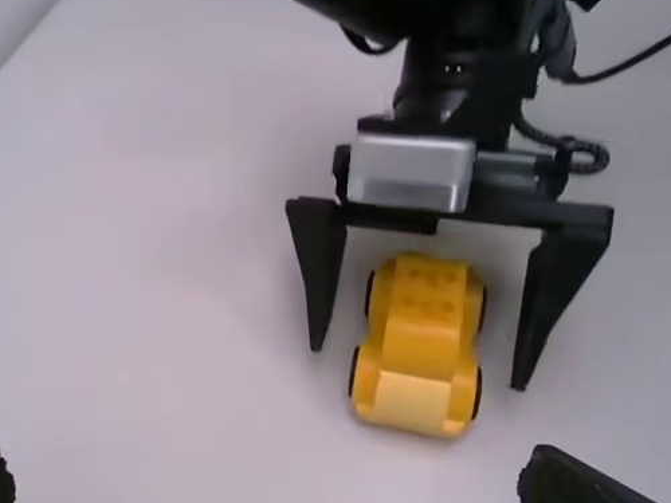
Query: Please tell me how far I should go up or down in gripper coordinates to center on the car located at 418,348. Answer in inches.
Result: down: 2.3 in
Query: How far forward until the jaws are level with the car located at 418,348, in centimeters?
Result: 13.2 cm
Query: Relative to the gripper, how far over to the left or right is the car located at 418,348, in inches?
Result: right: 2.8 in
